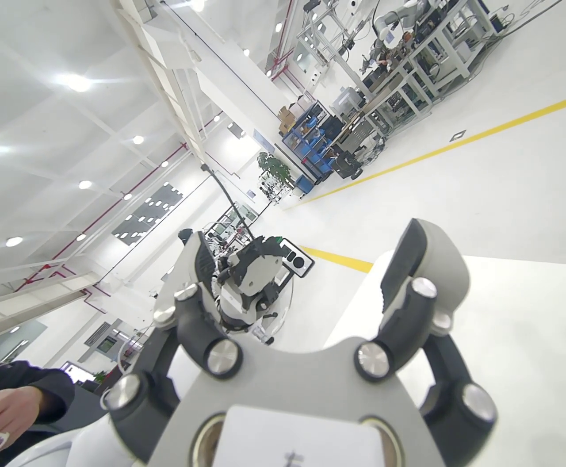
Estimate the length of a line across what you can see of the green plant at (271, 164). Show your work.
Actual size ≈ 114.4 cm
Opposite edges: (258, 155), (292, 179)
Size in pixels = √((292 - 258)² + (179 - 155)²) = 42 px
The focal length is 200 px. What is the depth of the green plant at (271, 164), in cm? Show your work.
Depth = focal length · actual size / size in pixels = 200 · 114.4 / 42 = 544.8 cm
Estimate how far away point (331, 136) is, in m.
4.648
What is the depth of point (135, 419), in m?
0.054
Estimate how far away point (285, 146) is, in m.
5.160
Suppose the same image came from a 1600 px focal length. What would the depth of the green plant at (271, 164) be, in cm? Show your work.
Depth = focal length · actual size / size in pixels = 1600 · 114.4 / 42 = 4358.1 cm
